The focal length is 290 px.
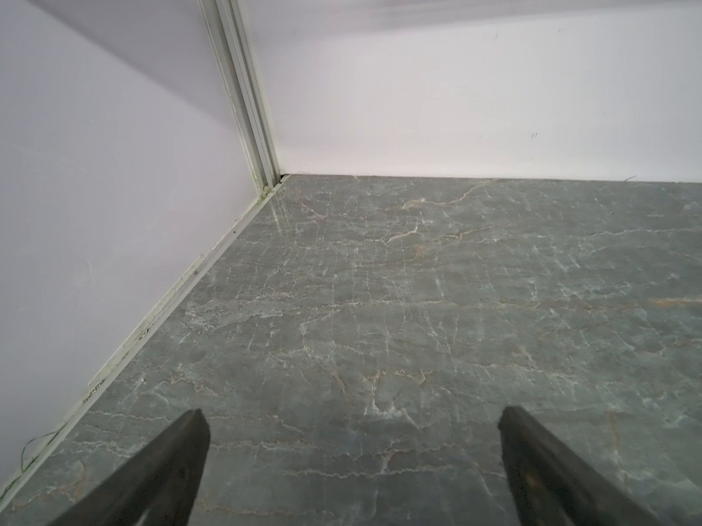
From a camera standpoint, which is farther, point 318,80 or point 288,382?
point 318,80

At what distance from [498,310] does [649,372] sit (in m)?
0.09

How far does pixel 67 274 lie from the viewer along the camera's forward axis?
10.14 inches

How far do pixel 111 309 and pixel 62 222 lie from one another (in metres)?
0.09

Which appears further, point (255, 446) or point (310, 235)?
point (310, 235)

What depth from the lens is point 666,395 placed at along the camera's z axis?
0.19 metres

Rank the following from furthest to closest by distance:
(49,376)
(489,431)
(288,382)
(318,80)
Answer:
(318,80) > (49,376) > (288,382) > (489,431)

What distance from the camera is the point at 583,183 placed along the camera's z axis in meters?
0.36

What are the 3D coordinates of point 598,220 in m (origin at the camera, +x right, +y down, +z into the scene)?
(0.258, -0.042, 0.312)

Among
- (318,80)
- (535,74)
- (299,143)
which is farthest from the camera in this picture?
(299,143)

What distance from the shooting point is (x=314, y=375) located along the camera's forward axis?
0.22m

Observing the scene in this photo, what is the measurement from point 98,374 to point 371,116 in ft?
1.41

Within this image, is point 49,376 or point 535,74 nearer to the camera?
point 49,376

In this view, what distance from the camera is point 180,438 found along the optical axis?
0.270 feet

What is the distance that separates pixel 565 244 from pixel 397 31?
0.30m

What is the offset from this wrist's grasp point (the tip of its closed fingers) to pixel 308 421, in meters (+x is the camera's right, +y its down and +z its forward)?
(-0.026, 0.048, 0.101)

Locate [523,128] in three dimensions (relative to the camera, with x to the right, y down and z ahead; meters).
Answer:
(0.222, -0.163, 0.383)

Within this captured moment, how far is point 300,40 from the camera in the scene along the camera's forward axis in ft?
1.27

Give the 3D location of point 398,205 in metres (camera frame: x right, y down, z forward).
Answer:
(0.060, -0.069, 0.376)

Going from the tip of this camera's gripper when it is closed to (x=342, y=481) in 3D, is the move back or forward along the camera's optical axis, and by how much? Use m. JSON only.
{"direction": "forward", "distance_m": 0.075}

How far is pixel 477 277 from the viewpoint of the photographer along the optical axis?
27.2cm

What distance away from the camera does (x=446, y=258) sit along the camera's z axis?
0.966 feet

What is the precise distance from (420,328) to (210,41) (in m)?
0.42

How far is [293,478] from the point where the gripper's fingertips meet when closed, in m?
0.11

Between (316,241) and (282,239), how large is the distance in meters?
0.04

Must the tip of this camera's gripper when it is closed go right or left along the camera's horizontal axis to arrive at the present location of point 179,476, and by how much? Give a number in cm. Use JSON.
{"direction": "left", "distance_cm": 4.6}

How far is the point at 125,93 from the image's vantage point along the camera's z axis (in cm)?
29.0
